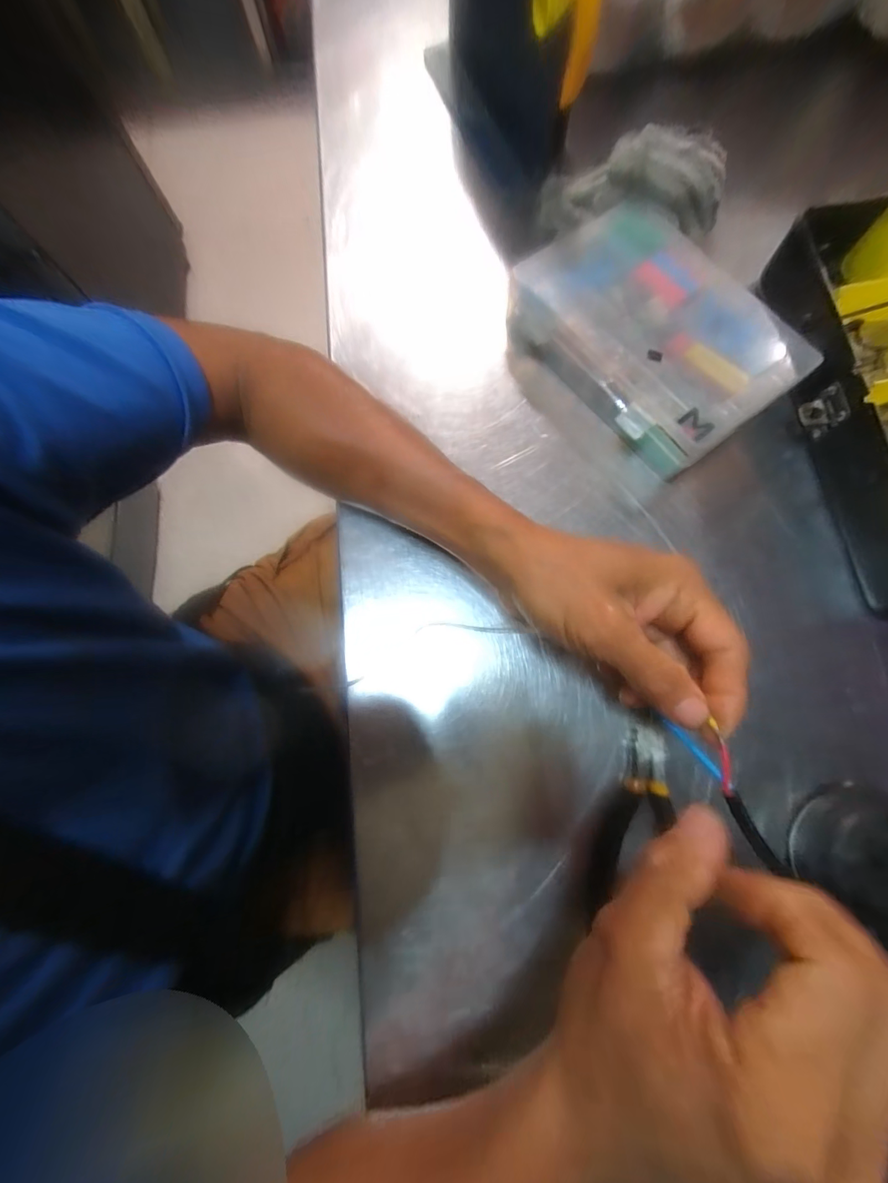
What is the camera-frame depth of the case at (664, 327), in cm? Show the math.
Edge pixels: (550, 243), (742, 426)
True size across the view ≈ 20.2 cm
Size in the image = √((742 − 550)² + (426 − 243)²) = 265 px
Focal length ≈ 430 px
Distance from the camera = focal length × true size ÷ size in the image = 430 × 20.2 ÷ 265 = 32.8 cm
